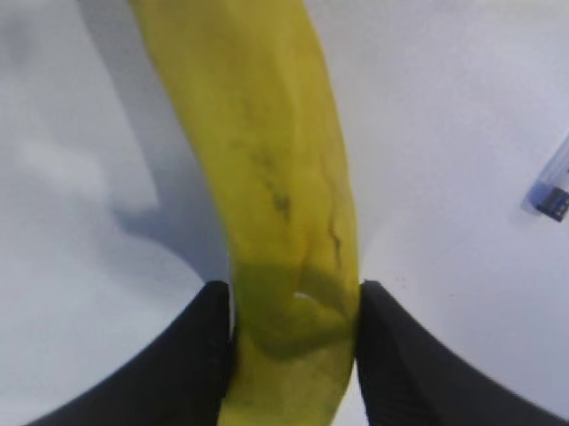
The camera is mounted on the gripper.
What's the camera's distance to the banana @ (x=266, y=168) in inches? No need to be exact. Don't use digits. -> Four inches
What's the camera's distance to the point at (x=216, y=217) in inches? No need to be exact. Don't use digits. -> Five inches
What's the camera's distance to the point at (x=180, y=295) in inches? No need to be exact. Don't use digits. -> Five inches
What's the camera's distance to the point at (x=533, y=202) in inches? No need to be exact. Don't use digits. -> Five inches
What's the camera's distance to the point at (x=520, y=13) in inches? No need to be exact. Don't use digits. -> Five inches
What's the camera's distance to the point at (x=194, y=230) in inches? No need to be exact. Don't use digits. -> Five inches
